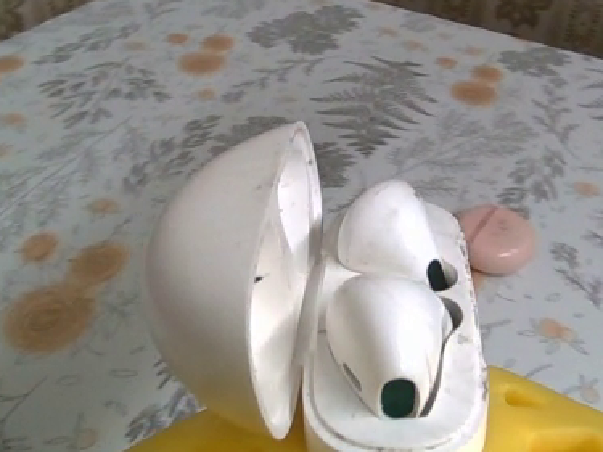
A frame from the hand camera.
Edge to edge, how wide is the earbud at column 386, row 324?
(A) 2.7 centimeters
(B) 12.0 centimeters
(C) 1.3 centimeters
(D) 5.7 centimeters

C

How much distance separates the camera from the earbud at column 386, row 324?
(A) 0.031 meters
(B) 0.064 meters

B

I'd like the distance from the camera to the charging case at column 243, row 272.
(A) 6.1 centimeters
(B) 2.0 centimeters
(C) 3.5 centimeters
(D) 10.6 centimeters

A

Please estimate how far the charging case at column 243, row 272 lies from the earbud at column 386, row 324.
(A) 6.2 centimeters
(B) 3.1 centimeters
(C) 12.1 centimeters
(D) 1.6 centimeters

D

